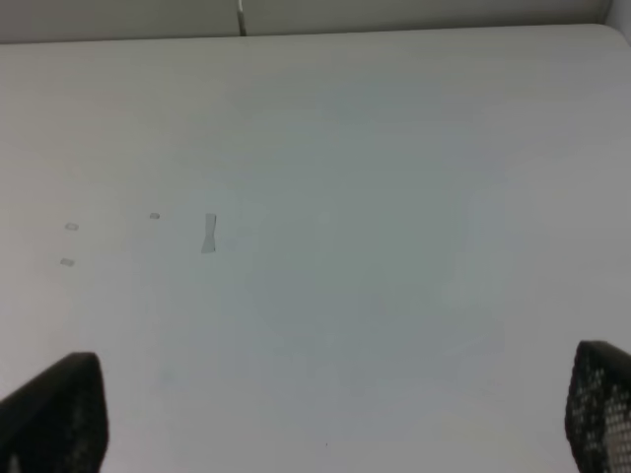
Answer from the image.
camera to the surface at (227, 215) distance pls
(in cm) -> 49.2 cm
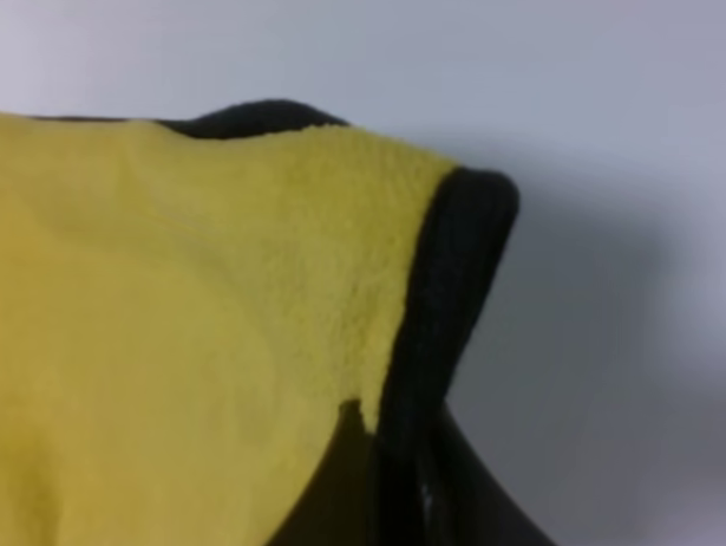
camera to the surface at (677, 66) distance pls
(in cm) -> 21.1 cm
